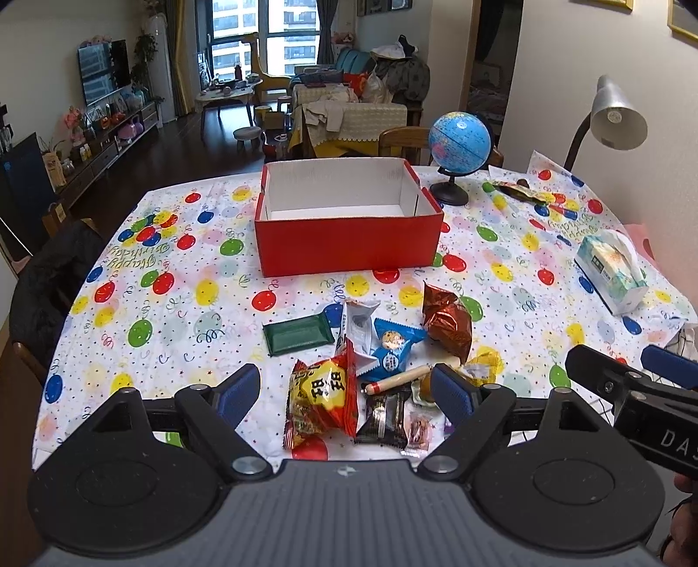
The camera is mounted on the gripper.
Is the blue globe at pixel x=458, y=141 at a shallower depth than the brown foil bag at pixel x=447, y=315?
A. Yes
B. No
B. No
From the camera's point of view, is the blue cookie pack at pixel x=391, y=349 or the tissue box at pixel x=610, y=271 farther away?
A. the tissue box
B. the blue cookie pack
A. the tissue box
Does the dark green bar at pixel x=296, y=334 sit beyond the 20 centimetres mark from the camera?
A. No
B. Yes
B. Yes
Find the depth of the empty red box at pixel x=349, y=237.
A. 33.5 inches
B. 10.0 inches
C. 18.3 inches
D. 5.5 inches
C. 18.3 inches
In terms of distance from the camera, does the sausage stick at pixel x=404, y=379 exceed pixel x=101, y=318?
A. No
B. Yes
A. No
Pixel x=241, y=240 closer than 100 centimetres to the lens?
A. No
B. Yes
B. Yes
